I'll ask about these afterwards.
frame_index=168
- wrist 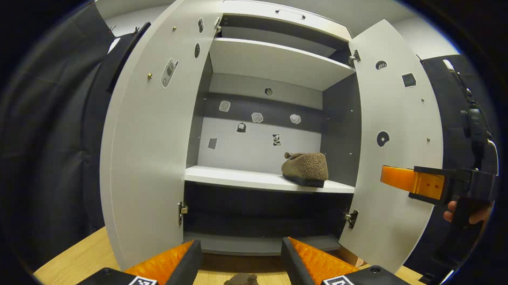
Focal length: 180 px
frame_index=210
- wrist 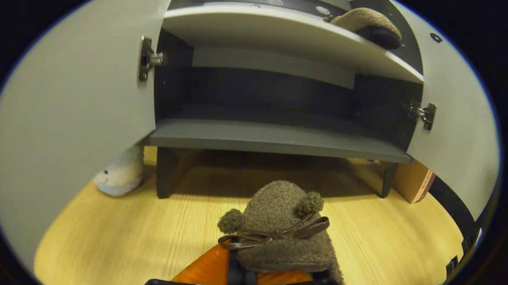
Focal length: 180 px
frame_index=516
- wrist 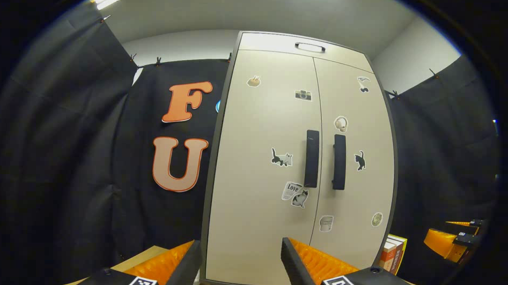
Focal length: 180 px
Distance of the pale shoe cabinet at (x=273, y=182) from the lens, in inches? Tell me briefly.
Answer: Estimated at 15.1 inches.
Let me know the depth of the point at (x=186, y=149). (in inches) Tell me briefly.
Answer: 34.6 inches from the camera.
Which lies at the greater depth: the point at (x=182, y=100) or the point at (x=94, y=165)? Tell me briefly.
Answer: The point at (x=182, y=100) is the farther one.
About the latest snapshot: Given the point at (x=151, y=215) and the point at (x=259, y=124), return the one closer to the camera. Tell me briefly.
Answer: The point at (x=259, y=124).
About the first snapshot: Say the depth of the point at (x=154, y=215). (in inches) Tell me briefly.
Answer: Roughly 7.5 inches.
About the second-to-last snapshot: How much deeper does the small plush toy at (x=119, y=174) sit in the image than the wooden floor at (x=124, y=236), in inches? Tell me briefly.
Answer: That's about 2.1 inches.
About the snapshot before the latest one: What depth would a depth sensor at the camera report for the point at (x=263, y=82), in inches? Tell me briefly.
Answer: That's 17.8 inches.
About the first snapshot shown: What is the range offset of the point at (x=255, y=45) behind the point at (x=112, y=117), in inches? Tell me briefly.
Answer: 14.9 inches behind.
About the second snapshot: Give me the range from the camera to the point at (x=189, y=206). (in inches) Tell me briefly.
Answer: Approximately 8.9 inches.
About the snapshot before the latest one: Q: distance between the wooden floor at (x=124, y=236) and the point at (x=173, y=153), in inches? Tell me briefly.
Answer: Close to 6.2 inches.
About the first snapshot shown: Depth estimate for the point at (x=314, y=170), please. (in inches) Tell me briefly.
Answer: The point at (x=314, y=170) sits about 14.2 inches away.
